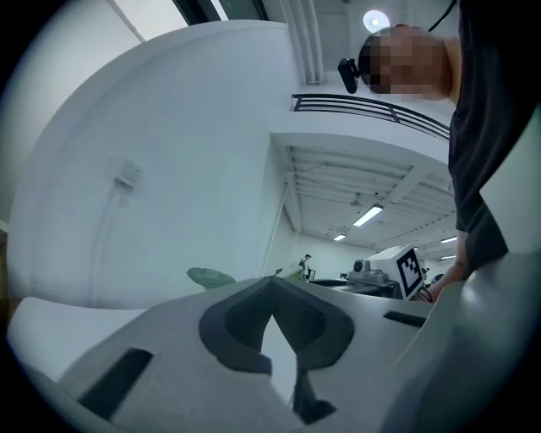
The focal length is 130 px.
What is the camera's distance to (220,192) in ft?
2.77

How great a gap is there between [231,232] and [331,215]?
330.6 cm

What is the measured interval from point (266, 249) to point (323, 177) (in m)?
1.62

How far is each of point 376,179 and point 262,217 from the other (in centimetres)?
195.1

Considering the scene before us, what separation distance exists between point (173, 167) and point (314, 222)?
4681mm

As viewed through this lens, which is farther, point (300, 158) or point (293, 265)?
point (293, 265)

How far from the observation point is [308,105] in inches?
63.45

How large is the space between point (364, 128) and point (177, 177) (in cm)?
169.1

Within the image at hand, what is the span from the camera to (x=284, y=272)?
5.20 metres

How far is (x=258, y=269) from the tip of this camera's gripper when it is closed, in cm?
193.2

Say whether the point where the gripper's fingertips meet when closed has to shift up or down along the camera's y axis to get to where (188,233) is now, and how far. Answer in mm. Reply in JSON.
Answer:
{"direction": "down", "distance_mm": 64}

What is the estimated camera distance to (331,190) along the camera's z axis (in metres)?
2.49

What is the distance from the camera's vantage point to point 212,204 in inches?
31.28

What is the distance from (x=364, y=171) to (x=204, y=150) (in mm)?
2125

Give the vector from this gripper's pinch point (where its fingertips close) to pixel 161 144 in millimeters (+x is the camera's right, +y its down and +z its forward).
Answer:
(-479, -354, 304)

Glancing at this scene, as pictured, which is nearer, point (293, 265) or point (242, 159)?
point (242, 159)

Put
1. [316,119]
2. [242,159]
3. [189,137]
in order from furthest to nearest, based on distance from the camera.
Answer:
1. [316,119]
2. [242,159]
3. [189,137]

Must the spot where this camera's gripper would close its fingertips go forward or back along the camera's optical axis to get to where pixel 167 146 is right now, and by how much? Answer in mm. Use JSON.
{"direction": "forward", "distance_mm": 335}

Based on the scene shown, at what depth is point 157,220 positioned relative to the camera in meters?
0.47

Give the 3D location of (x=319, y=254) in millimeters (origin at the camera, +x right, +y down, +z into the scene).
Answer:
(2200, 1887, 5426)

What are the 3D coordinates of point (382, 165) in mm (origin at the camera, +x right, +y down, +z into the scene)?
(1602, -688, 1418)

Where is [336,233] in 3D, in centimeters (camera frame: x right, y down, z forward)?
(271.0, 84.9, 491.4)

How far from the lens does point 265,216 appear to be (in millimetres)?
1759

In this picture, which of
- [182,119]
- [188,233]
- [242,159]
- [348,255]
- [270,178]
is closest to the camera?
[182,119]

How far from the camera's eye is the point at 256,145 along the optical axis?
1152mm

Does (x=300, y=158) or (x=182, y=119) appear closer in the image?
(x=182, y=119)

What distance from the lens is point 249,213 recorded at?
4.286ft
